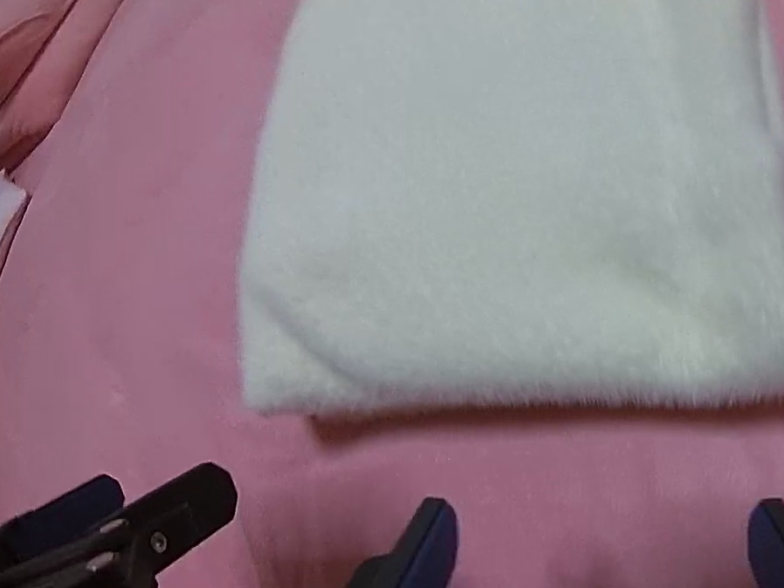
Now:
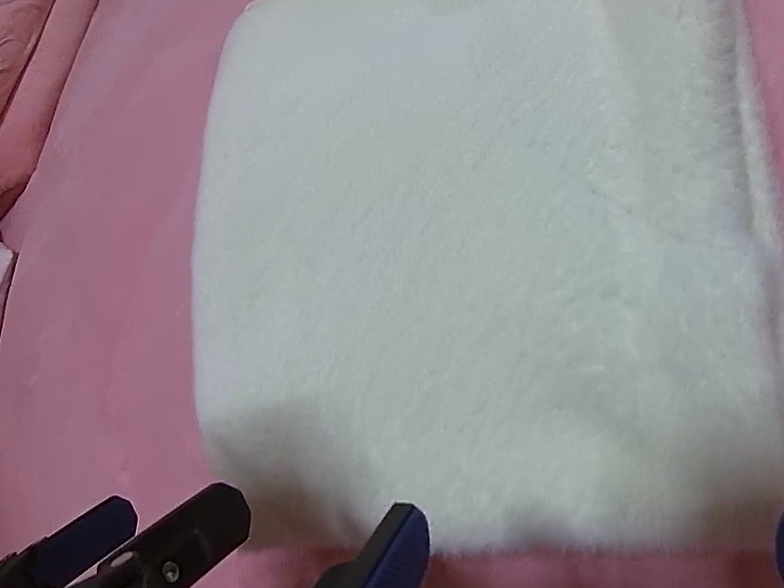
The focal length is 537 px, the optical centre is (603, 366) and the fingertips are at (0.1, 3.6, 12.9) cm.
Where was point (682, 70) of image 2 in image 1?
[716, 24]
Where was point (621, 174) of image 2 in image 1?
[664, 92]
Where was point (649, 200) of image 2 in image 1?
[688, 108]
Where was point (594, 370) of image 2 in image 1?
[636, 229]
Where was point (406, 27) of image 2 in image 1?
out of view
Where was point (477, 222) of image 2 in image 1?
[537, 124]
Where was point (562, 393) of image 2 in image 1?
[607, 248]
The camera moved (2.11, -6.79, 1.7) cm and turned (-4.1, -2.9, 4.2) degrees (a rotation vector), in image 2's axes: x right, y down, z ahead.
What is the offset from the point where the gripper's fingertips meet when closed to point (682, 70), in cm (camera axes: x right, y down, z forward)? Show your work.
Match in image 1: (716, 24)
Lens distortion: too large to triangulate
Estimated depth ≈ 18.4 cm
Right of the camera ≈ 3.0 cm
Down from the camera ≈ -11.5 cm
From the fingertips = (right, down, depth) − fingertips = (3.0, -11.5, 18.4) − (0.1, 3.6, 12.9) = (2.9, -15.1, 5.5) cm
Between the fingers? no
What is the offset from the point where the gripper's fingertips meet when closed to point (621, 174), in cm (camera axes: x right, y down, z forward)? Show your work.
Match in image 1: (664, 92)
Lens distortion: too large to triangulate
Estimated depth ≈ 18.9 cm
Right of the camera ≈ 0.6 cm
Down from the camera ≈ -7.1 cm
From the fingertips = (right, down, depth) − fingertips = (0.6, -7.1, 18.9) − (0.1, 3.6, 12.9) = (0.5, -10.7, 6.0) cm
Between the fingers? no
